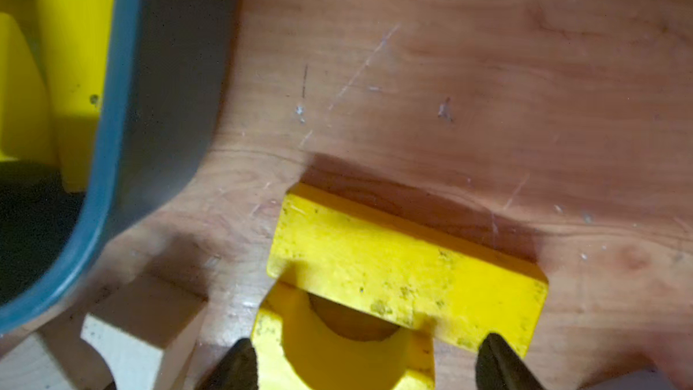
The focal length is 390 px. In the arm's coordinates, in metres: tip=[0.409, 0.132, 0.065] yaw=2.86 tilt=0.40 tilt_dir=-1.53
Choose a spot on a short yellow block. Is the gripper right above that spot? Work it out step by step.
Short yellow block: at (365, 258)
Spot straight below the gripper: (388, 292)
Gap right in the picture ≈ -0.008 m
Gap up in the picture ≈ 0.010 m
Picture right, in the arm's axes = (cos(yaw), sin(yaw)) = (cos(2.86), sin(2.86)) = (-0.961, 0.278)
Picture up, in the arm's axes = (-sin(yaw), cos(yaw)) = (-0.278, -0.961)
Move = gap right · picture right + gap up · picture up = -0.008 · (-0.961, 0.278) + 0.010 · (-0.278, -0.961) = (0.005, -0.012) m
Goal = tip + move = (0.409, 0.132) + (0.005, -0.012) = (0.414, 0.120) m
Length of the move = √(0.005² + (-0.012)²) = 0.013 m
Lined up (within 0.02 m)? 0.013 < 0.02, so yes
